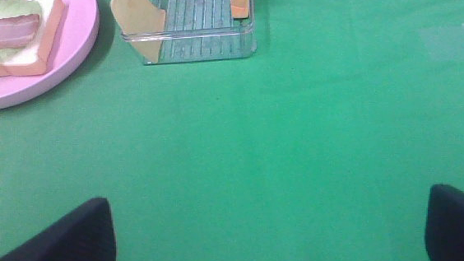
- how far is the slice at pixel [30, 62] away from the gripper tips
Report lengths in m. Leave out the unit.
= 0.390
